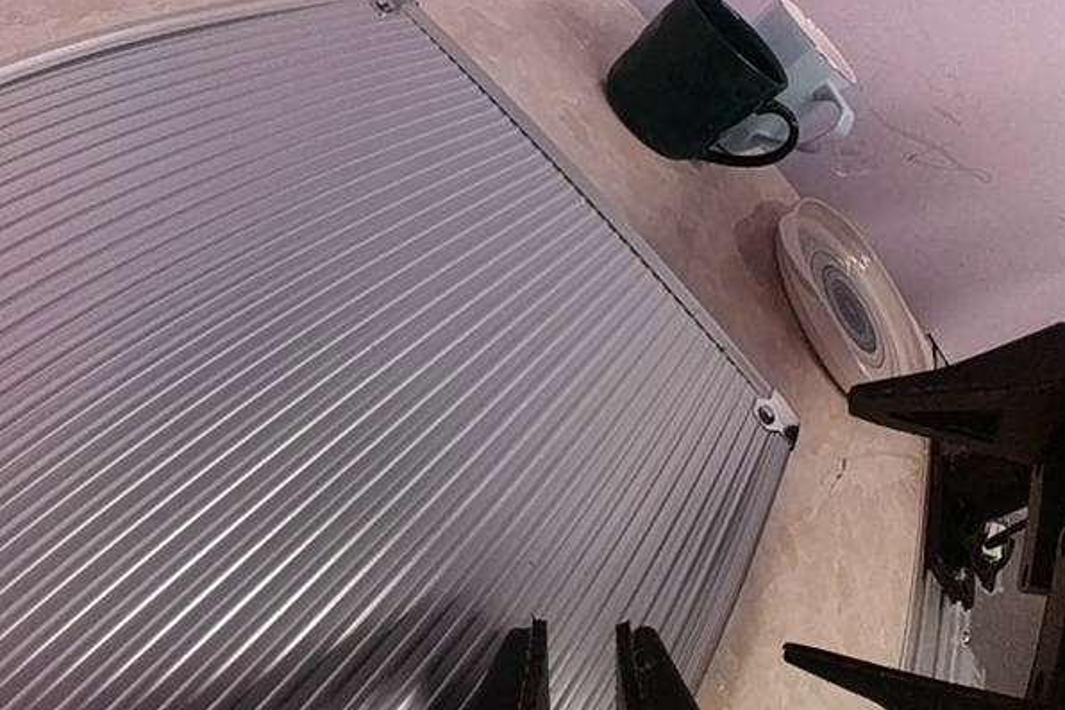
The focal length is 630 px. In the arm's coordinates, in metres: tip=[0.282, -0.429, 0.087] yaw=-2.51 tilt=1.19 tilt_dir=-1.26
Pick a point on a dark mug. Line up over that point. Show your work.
Dark mug: pixel (701, 70)
Where the gripper would land: (392, 675)
Error right in the picture ~ 0.108 m
Error up in the picture ~ 0.305 m
Picture right, in the arm's axes = (cos(yaw), sin(yaw)) = (cos(-2.51), sin(-2.51)) = (-0.807, -0.590)
Picture up, in the arm's axes = (-sin(yaw), cos(yaw)) = (0.590, -0.807)
Move = error right * picture right + error up * picture up = 0.108 * (-0.807, -0.590) + 0.305 * (0.590, -0.807) = (0.093, -0.310) m
Goal = tip + move = (0.282, -0.429) + (0.093, -0.310) = (0.375, -0.739) m
Length of the move = sqrt(0.093**2 + (-0.310)**2) = 0.324 m
Lined up already (within 0.02 m)? 0.324 >= 0.02, so no
